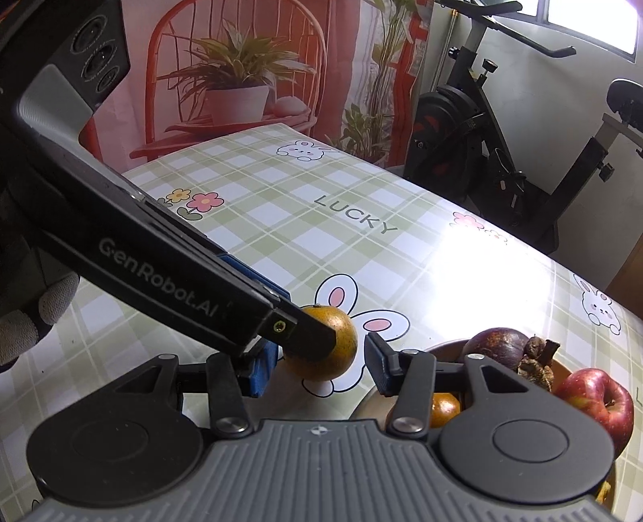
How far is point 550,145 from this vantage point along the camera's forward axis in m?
0.83

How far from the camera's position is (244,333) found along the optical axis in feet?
0.30

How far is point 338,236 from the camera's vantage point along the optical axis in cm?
27.7

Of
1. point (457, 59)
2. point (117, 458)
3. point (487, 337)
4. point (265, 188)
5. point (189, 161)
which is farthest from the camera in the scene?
point (457, 59)

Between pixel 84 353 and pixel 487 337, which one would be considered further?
pixel 84 353

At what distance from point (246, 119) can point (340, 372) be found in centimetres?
60.4

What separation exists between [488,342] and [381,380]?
7.4 centimetres

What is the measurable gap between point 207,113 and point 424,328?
0.59 m

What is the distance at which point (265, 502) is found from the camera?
0.120 ft

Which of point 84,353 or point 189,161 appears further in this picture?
point 189,161

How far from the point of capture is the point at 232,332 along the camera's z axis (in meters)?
0.09

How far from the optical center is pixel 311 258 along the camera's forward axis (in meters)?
0.25

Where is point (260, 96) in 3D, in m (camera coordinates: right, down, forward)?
(-0.126, -0.370, 0.576)

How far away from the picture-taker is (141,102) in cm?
46.2

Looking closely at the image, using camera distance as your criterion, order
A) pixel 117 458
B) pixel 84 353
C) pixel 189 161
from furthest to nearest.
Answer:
1. pixel 189 161
2. pixel 84 353
3. pixel 117 458

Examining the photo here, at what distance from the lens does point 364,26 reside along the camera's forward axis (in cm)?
60.4

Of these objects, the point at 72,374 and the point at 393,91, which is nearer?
the point at 72,374

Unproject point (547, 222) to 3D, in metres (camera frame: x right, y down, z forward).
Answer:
(0.680, -0.127, 0.694)

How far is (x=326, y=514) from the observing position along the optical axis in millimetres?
34

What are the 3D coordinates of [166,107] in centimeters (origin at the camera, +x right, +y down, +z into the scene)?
(-31.2, -32.4, 50.0)

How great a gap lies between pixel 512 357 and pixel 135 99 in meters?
0.68

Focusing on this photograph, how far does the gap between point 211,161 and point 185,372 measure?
1.216 ft

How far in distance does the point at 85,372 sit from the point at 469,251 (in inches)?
13.72
